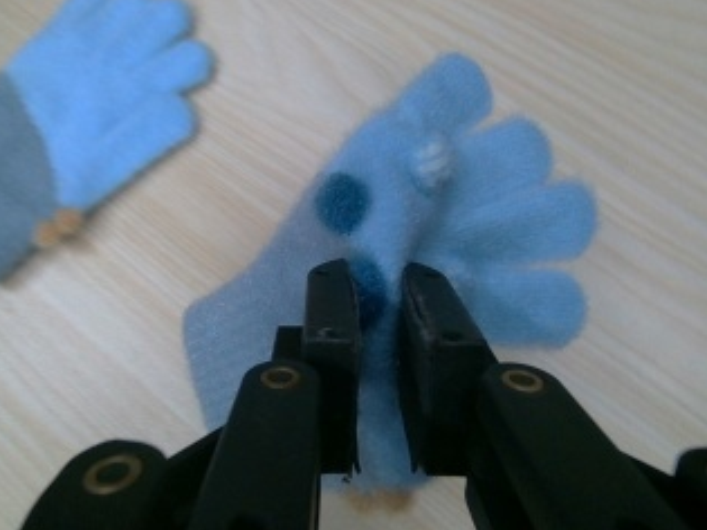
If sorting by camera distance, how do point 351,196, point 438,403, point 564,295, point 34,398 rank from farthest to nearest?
point 34,398, point 564,295, point 351,196, point 438,403

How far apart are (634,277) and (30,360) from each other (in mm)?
233

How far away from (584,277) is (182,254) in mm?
154

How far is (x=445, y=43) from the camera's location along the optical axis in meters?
0.206

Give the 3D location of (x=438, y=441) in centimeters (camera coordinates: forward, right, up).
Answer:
(7.0, 1.2, -2.5)

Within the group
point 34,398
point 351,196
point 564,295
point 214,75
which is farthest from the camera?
point 214,75

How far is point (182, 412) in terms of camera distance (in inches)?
7.00

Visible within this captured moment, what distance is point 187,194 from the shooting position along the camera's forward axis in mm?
193

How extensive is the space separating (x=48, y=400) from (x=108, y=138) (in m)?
0.105

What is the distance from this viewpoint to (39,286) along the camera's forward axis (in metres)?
0.186

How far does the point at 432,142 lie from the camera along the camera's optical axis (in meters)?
0.095

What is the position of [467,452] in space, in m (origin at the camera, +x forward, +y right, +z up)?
(0.071, 0.016, -0.027)

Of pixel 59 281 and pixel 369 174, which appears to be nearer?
pixel 369 174

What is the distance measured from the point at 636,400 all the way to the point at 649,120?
10.9 cm

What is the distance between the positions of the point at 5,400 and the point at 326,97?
0.174 m

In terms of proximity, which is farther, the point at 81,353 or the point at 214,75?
the point at 214,75

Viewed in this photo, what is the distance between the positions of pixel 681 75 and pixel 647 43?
1.8 centimetres

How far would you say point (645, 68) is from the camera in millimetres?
204

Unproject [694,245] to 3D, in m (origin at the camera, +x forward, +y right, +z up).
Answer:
(0.191, 0.128, 0.007)

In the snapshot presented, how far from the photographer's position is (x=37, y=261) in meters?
0.187

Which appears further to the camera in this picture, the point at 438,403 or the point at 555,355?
the point at 555,355

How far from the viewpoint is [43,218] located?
177mm

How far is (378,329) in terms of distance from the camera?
0.297 ft
